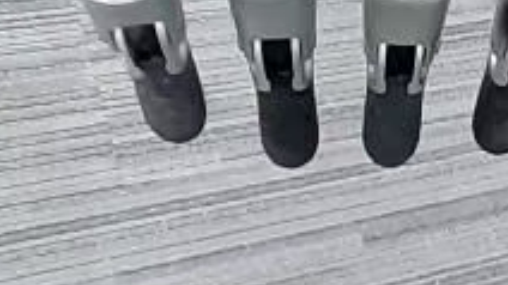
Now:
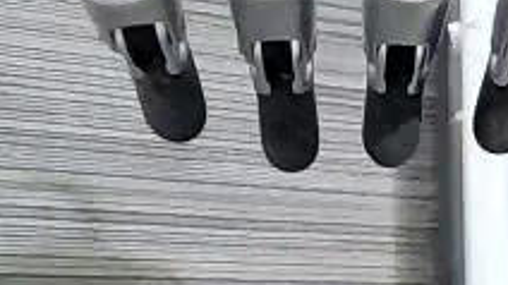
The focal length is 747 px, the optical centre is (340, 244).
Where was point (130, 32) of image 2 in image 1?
on the gripper
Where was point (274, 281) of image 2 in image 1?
[468, 197]
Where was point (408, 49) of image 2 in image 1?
on the gripper
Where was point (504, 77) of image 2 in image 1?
on the gripper
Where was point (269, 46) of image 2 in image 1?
on the gripper
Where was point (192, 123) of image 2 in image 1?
on the gripper
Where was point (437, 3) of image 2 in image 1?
on the gripper
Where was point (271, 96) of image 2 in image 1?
on the gripper
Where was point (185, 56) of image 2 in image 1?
on the gripper
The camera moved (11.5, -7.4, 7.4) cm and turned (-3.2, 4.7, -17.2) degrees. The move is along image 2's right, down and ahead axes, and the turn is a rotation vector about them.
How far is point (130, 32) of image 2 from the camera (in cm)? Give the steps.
In image 1: it moves with the camera, so can't triangulate
Depth by eye ~ 14.1 cm
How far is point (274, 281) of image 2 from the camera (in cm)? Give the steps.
In image 1: (468, 197)
Lens distortion: small
With the camera's turn undone = (468, 197) rotated by (3.2, -4.7, 17.2) degrees = (421, 187)
Disparity in x = 421 - 274 = 147 px
Pixels from centre = 421 - 340 = 81 px
Depth = (focal length * move right - pixels from centre * move ahead) / disparity = (747 * 11.5 - 81 * 7.4) / 147 = (8590.5 - 599.4) / 147 = 7991.1 / 147 = 54.4 cm
